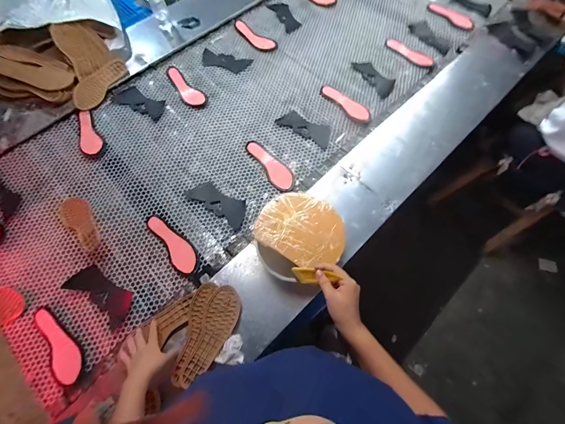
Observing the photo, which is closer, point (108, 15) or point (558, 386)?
point (108, 15)

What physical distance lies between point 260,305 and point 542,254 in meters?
1.71

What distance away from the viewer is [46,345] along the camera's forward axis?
718 mm

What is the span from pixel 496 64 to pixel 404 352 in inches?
51.97

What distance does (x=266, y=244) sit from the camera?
27.98 inches

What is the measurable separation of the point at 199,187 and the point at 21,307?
1.947 ft

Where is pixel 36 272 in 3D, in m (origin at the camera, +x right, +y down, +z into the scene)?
(-0.725, 0.177, 0.790)

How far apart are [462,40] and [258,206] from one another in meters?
1.14

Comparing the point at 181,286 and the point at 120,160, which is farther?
the point at 120,160

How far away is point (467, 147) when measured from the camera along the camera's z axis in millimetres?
1392

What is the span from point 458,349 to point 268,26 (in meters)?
1.82

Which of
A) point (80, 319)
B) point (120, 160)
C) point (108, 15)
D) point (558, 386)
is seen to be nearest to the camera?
point (80, 319)

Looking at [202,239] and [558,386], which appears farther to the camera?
[558,386]

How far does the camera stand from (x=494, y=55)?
1.08 metres

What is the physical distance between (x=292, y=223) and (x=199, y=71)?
2.562 ft

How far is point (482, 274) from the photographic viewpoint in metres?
1.48

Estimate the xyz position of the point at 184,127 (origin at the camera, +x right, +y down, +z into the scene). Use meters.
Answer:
(-0.362, -0.312, 0.990)

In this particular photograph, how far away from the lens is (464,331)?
139.1cm

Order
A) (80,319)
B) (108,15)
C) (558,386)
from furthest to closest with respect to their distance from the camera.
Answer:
(558,386) → (108,15) → (80,319)

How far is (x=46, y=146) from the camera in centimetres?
93.3

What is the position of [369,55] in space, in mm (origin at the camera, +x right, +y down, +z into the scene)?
(366, -661, 1133)

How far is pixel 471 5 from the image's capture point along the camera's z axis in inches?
48.17

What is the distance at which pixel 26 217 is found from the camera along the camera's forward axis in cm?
84.4
